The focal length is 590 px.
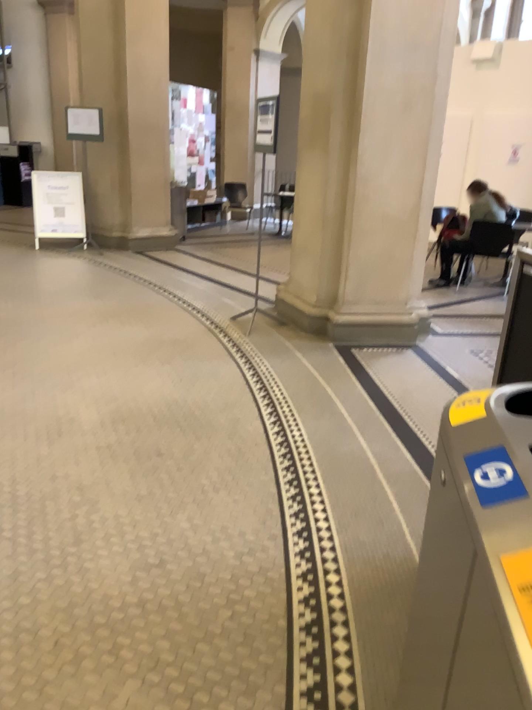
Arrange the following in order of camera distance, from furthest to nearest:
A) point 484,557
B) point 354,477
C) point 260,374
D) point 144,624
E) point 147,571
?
point 260,374, point 354,477, point 147,571, point 144,624, point 484,557

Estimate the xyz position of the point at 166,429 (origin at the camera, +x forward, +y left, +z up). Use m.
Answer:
(3.18, 0.55, -0.42)

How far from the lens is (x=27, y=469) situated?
109 inches

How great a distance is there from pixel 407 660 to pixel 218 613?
32.9 inches

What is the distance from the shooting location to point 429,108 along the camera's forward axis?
4270mm

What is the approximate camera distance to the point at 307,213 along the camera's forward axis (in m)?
4.89

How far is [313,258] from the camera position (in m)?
4.91

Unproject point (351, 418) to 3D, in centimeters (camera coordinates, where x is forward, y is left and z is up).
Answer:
(342, -49, -38)

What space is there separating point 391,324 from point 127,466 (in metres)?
2.72

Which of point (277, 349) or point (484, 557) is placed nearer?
point (484, 557)

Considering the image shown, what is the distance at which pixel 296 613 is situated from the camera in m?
1.97

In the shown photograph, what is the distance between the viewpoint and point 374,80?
13.8 ft

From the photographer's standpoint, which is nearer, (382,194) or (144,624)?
(144,624)

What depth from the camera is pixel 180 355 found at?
427cm

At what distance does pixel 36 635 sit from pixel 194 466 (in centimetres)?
111

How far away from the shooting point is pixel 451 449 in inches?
42.7

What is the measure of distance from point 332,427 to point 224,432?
0.61 m

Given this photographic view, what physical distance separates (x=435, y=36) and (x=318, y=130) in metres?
1.04

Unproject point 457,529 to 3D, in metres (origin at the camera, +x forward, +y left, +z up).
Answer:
(0.94, -0.30, -0.28)

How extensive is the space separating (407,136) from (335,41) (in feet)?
2.89

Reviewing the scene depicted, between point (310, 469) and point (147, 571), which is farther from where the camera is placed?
point (310, 469)

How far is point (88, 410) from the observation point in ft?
11.0

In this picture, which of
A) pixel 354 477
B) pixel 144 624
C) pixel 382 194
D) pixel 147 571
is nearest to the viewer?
pixel 144 624
